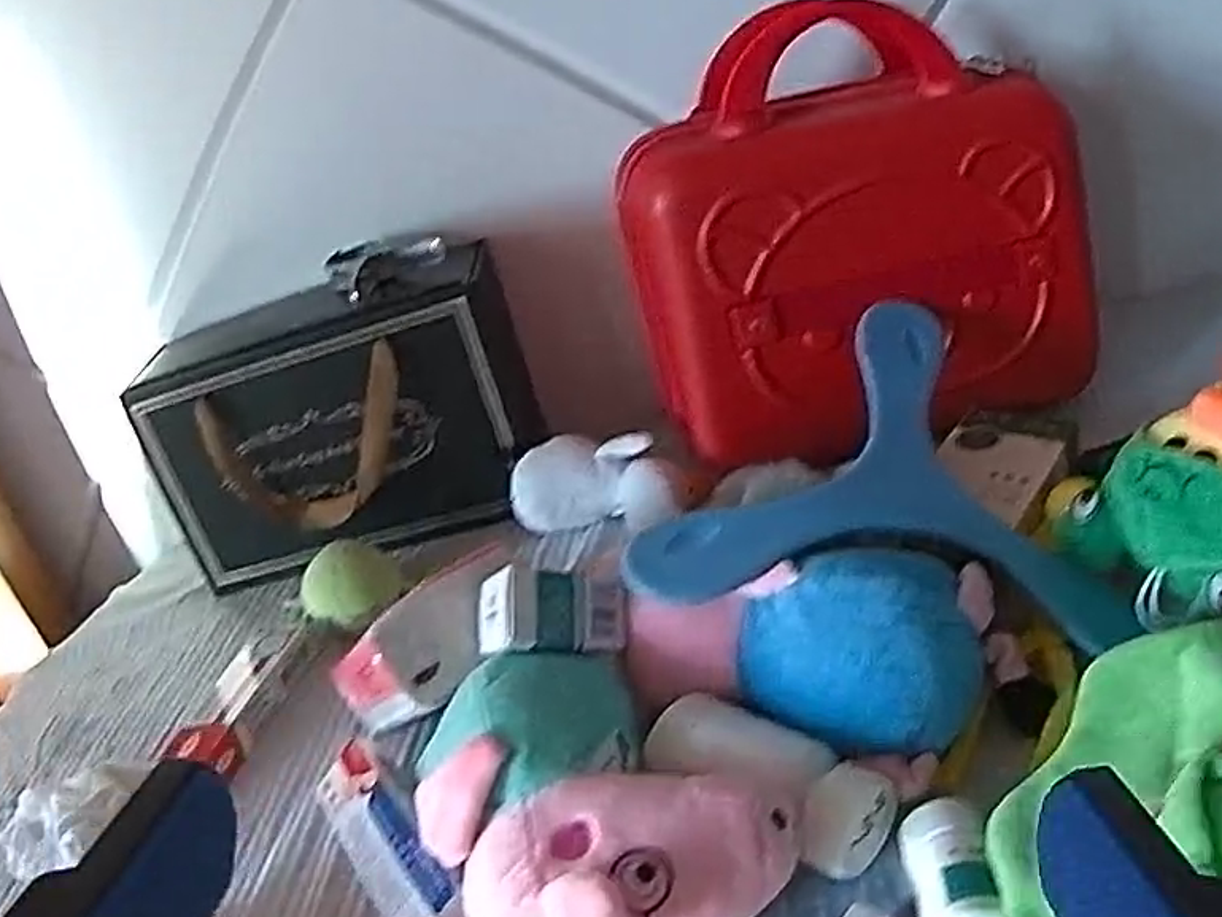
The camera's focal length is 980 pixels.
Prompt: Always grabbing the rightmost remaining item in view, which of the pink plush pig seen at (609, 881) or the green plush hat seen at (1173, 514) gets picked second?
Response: the pink plush pig

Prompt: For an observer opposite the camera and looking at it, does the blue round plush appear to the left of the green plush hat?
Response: no

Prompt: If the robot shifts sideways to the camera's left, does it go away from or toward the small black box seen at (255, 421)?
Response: toward

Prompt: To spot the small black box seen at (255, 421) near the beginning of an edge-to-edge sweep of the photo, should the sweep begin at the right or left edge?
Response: left

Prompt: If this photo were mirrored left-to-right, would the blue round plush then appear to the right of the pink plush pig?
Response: no

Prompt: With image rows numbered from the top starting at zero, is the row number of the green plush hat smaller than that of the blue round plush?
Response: yes

